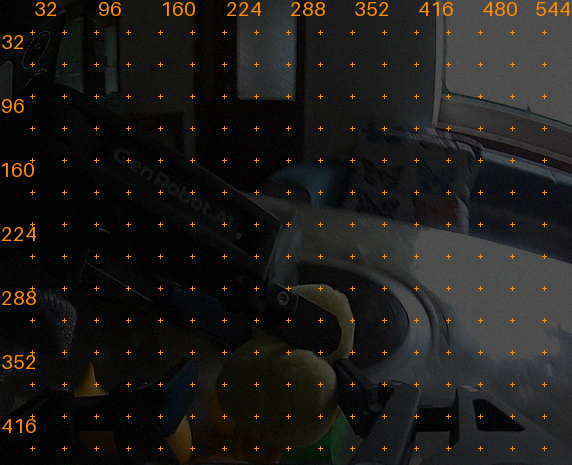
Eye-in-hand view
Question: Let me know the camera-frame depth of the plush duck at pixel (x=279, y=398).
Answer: 0.12 m

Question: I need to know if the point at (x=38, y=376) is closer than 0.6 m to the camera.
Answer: yes

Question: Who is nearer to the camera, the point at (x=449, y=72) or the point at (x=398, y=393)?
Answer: the point at (x=398, y=393)

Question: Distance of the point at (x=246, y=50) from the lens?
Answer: 2.48 m

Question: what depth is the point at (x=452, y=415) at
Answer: 0.08 m

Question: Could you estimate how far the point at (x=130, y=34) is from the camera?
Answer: 2.47 m

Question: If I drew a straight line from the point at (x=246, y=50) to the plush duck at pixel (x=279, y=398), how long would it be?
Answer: 2.78 m

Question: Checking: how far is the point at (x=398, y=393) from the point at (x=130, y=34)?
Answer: 3.22 m

